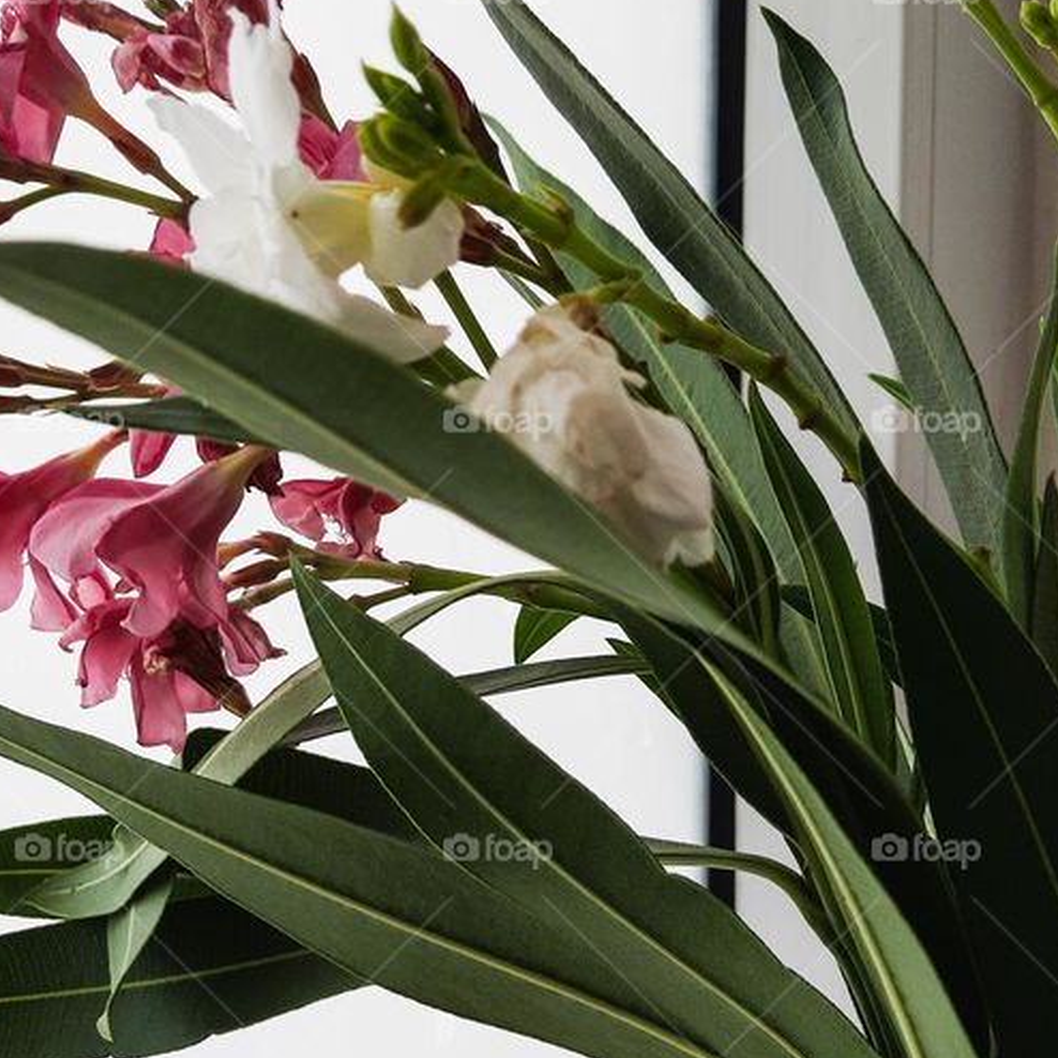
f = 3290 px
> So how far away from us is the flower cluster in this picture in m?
0.422m
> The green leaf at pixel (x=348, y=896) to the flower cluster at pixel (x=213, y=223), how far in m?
0.104m
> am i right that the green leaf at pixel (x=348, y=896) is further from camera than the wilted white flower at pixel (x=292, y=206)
Yes
